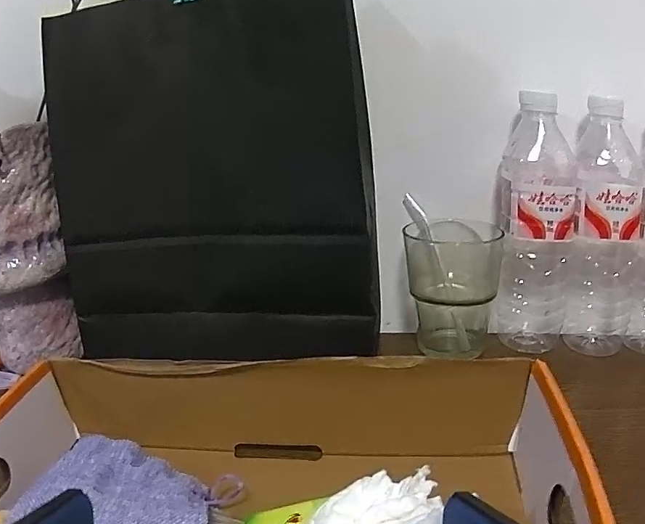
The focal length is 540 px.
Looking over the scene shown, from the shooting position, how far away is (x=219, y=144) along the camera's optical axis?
1.272 ft

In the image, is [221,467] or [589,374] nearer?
[221,467]

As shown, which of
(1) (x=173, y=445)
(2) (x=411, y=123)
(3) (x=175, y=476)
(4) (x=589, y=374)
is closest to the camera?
(3) (x=175, y=476)

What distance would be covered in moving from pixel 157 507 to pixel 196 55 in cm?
31.0

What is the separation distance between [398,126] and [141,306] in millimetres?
273

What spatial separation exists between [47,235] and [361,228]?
0.287m

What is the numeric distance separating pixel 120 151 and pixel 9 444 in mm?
236

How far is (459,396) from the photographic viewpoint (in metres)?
0.313

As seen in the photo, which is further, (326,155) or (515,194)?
(515,194)

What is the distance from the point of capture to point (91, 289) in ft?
1.421

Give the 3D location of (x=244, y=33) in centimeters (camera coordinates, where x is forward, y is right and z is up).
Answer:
(36.2, -5.1, 16.7)

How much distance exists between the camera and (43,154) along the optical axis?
1.452ft

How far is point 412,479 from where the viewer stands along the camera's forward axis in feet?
0.657

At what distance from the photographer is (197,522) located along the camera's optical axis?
236 mm

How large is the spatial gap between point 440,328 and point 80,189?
32.1 centimetres

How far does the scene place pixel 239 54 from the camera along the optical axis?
36.8 cm

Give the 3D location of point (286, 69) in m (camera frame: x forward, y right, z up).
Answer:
(0.360, -0.022, 0.136)

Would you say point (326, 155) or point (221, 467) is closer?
point (221, 467)

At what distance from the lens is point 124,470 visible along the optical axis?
26.8 cm

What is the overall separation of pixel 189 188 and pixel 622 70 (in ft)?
1.301

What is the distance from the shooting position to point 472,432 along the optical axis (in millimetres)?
321

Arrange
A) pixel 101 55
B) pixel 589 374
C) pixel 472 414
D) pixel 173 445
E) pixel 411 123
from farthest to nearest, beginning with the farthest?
pixel 411 123
pixel 589 374
pixel 101 55
pixel 173 445
pixel 472 414

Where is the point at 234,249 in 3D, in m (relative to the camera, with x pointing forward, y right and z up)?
(0.407, -0.066, 0.010)
